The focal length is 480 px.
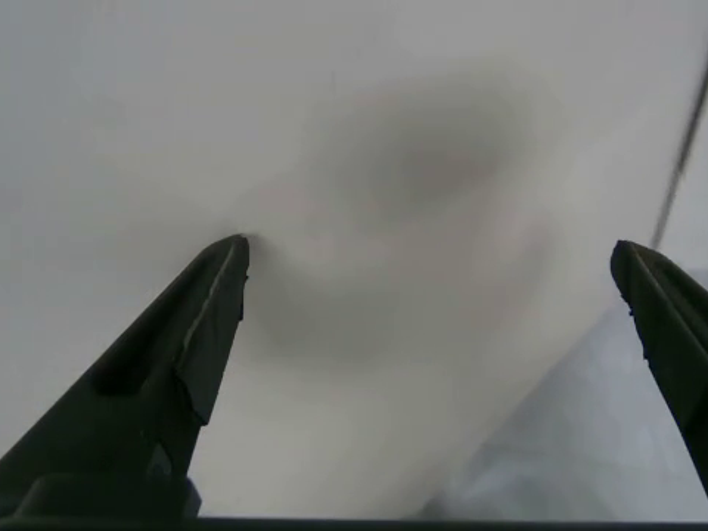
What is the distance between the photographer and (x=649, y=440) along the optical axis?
568 mm

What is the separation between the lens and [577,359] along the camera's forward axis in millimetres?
645

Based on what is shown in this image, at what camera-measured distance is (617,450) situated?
58.1 cm

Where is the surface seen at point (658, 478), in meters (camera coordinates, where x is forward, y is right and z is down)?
(0.550, 0.370, 0.260)

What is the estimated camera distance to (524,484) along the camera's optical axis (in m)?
0.619

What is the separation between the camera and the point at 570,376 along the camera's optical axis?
63.9 centimetres

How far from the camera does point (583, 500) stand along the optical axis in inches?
22.87

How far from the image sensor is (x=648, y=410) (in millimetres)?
580

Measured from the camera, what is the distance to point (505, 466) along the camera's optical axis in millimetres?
638

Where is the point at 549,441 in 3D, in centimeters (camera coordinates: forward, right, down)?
(62.3, 26.3, 23.7)

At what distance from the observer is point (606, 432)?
0.594 meters
